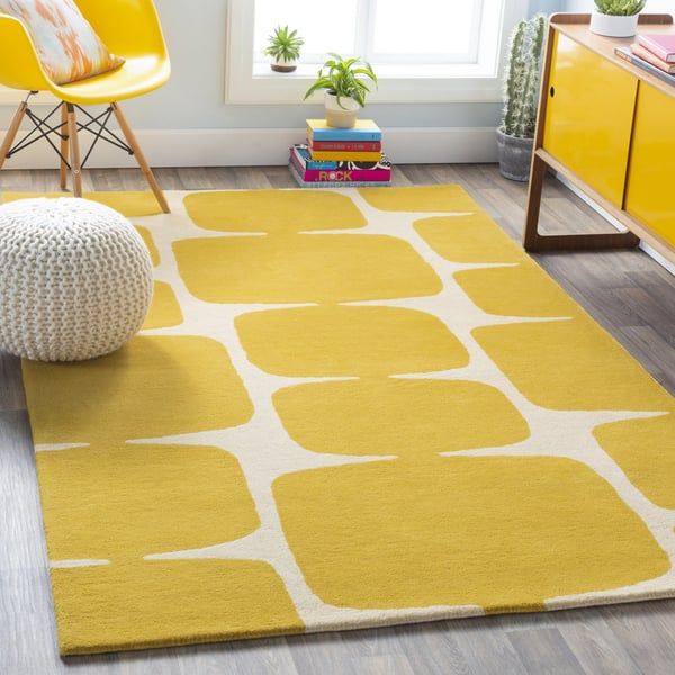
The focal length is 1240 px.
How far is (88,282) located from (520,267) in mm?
1453

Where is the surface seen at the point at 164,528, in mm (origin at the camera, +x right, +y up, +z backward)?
(-335, -370, -2400)

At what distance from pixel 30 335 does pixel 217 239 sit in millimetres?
1066

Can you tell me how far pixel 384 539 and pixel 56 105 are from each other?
8.33ft

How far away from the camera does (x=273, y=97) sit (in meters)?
4.52

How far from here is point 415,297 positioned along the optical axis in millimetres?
3477

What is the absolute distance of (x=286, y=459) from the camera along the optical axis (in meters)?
2.65

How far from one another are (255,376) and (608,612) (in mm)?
1088

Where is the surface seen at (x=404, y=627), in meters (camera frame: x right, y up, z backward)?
(0.12, -0.51, -2.20)

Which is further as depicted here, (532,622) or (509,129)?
(509,129)

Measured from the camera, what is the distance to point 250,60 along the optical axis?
4441 mm

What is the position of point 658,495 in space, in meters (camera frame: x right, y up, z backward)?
(0.68, -0.33, -2.60)

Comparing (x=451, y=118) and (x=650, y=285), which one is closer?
(x=650, y=285)

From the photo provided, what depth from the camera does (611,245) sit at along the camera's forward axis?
158 inches

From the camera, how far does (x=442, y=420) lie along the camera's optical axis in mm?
2844

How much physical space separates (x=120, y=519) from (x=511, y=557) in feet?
2.50

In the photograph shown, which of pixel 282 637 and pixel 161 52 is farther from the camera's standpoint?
pixel 161 52

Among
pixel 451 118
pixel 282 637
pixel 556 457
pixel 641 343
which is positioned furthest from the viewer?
pixel 451 118

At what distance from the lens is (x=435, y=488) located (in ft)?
8.46

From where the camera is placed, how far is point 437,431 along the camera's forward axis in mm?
2795

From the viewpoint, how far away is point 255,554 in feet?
7.68

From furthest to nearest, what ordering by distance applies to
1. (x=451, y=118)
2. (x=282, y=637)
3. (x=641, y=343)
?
(x=451, y=118) > (x=641, y=343) > (x=282, y=637)

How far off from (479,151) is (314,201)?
907 millimetres
